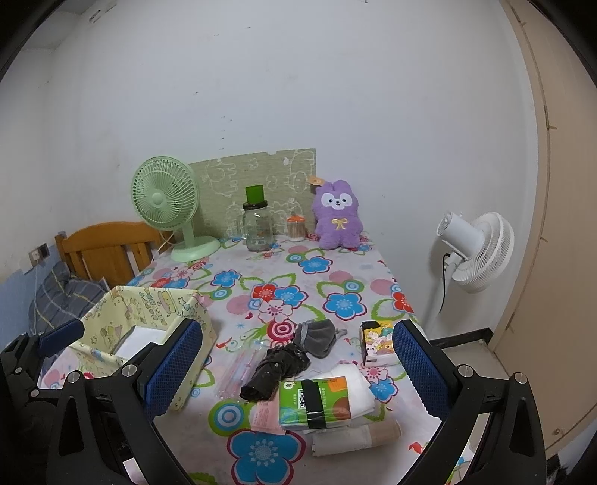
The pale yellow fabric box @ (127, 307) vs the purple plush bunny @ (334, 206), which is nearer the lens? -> The pale yellow fabric box.
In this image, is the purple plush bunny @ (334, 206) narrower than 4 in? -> No.
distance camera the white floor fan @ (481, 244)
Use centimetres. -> Approximately 55.0 cm.
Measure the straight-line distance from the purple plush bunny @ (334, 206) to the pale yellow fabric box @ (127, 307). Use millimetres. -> Approximately 572 mm.
